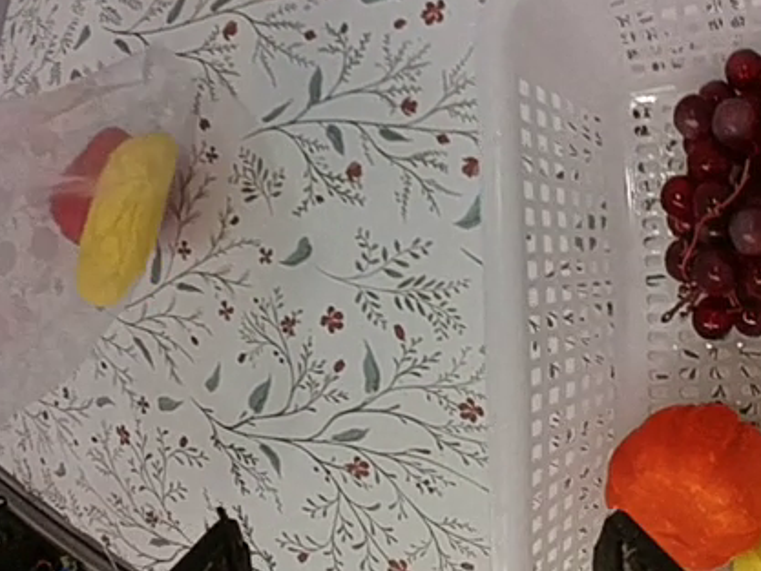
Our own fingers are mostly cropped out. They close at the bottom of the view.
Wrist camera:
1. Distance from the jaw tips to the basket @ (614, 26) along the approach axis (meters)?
About 0.203 meters along the axis.
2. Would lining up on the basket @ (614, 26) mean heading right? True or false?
True.
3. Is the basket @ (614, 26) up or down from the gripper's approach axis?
Go up.
